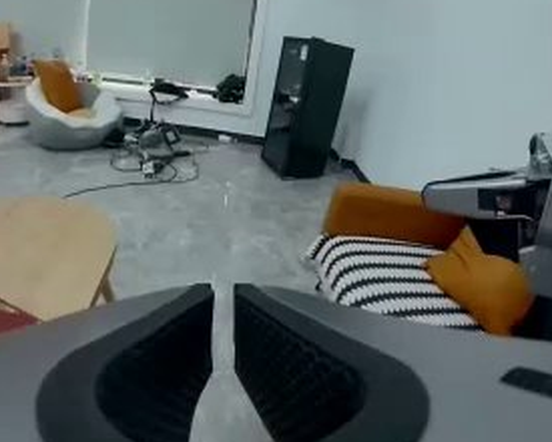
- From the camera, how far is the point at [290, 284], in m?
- About 1.415 m.
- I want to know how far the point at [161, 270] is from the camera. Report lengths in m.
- Depth: 1.299 m.
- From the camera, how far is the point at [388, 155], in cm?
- That's 215.2 cm.
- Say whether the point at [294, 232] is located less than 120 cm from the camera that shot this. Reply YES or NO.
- NO
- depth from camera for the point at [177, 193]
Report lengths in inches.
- Approximately 72.8 in.
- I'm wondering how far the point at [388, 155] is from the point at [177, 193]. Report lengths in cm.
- I get 149.9 cm.
